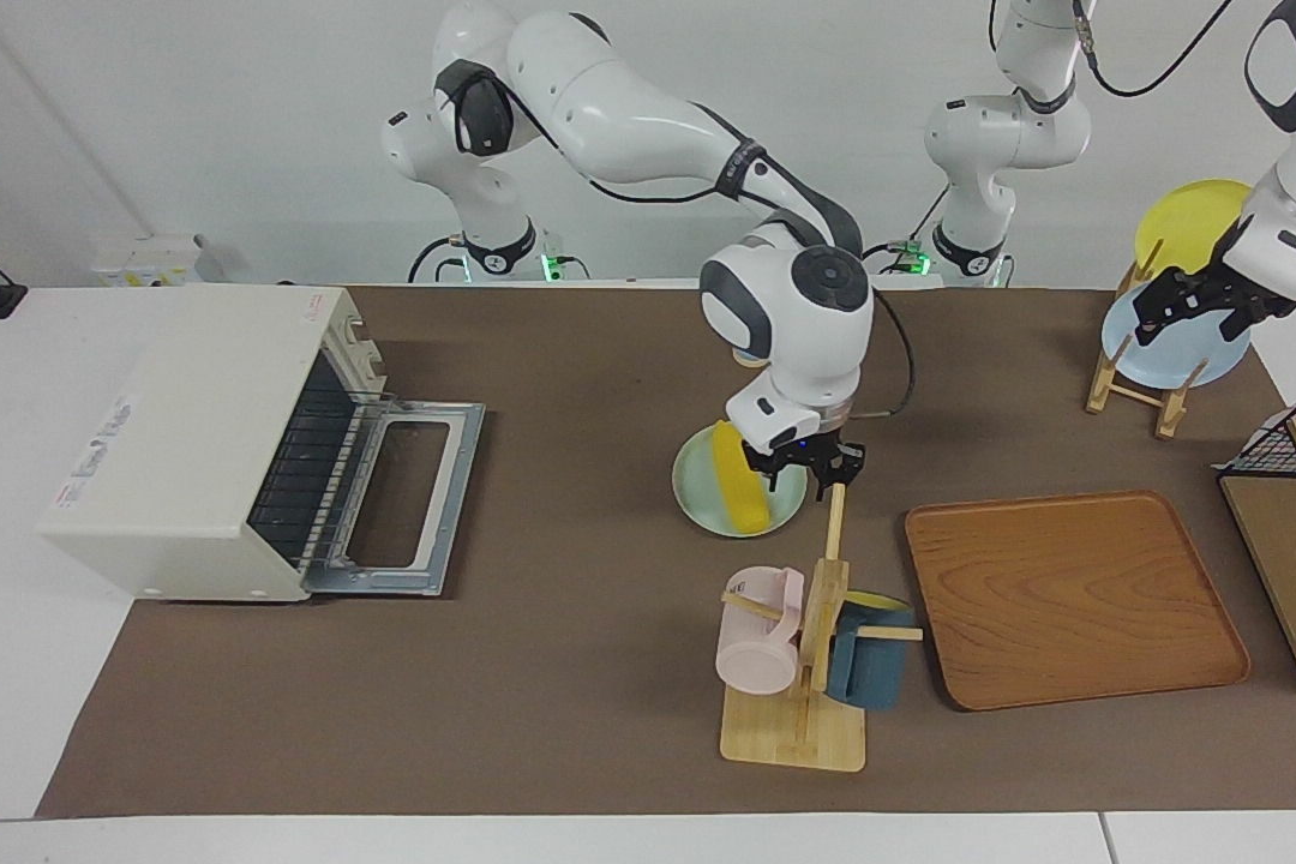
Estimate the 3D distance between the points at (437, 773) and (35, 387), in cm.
88.1
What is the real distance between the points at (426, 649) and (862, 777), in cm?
52.5
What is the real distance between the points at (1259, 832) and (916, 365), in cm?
70.0
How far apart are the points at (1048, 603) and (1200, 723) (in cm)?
20.1
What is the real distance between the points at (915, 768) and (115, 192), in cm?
210.5
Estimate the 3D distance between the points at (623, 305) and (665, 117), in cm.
51.9
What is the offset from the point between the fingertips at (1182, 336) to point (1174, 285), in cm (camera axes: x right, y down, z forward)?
-6.5, -3.5, -9.4
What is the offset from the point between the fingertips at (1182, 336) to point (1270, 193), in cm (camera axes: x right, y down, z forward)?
-4.5, -8.9, -18.7
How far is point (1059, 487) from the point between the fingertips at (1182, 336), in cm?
30.8
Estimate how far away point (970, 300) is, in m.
1.237
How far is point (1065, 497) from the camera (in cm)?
100.7
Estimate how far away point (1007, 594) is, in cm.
92.6
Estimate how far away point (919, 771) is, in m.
0.810
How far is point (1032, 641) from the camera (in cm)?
89.2
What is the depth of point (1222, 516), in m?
1.005
